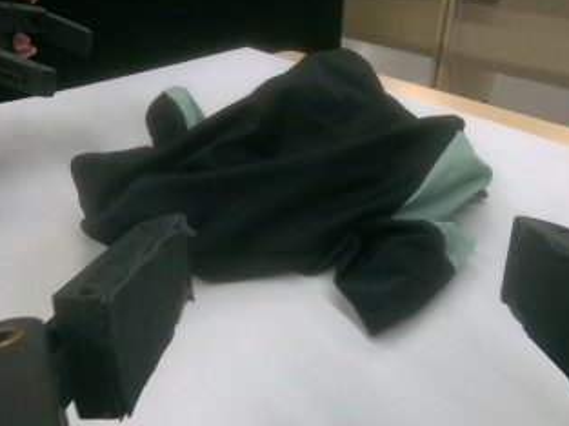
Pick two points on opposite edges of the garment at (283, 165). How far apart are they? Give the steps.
Actual span ≈ 17.0 cm
Edge pixels: (248, 278), (319, 54)
Span in pixels = sqrt((319 - 248)^2 + (278 - 54)^2) = 235 px
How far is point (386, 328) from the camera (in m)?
0.214
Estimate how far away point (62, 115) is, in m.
0.454
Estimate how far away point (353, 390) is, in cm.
18.8
